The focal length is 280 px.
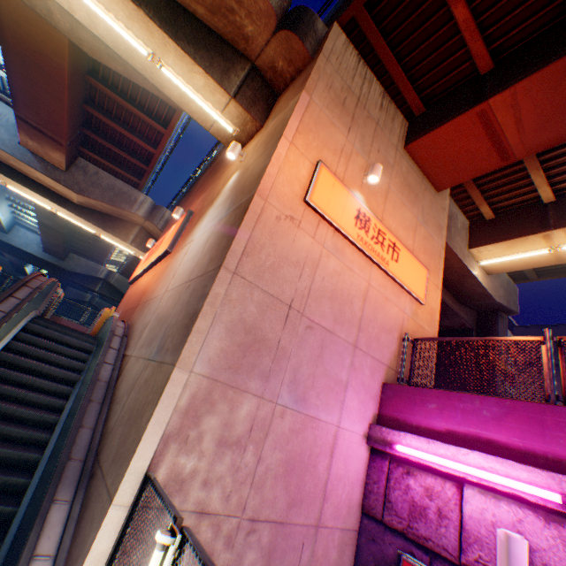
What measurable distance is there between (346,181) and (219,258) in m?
3.67

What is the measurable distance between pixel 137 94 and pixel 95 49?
4300 mm

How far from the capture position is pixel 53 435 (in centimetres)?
477

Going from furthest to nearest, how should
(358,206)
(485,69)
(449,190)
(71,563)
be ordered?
(449,190) → (485,69) → (358,206) → (71,563)

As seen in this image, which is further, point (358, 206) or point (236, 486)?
point (358, 206)

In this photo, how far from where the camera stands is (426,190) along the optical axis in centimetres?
902

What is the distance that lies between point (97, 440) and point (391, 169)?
8.73m

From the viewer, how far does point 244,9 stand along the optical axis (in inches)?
259

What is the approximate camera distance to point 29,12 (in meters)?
8.33

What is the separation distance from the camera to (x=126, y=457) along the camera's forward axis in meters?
3.32

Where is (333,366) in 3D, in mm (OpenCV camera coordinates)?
(950, 1562, 5289)

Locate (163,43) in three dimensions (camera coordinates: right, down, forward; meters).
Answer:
(-2.75, -5.49, 6.49)

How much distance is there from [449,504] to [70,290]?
65.2m

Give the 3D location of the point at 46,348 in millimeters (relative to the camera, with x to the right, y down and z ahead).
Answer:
(-5212, 1432, 6234)

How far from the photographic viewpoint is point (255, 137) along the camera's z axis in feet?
25.8

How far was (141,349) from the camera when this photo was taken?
5.50 m

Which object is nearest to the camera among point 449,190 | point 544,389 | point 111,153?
point 544,389

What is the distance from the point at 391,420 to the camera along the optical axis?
5.54 metres

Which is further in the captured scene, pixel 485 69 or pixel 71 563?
pixel 485 69

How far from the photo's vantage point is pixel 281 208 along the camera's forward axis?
513 centimetres

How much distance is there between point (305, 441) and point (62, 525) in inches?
126

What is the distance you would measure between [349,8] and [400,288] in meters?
7.27
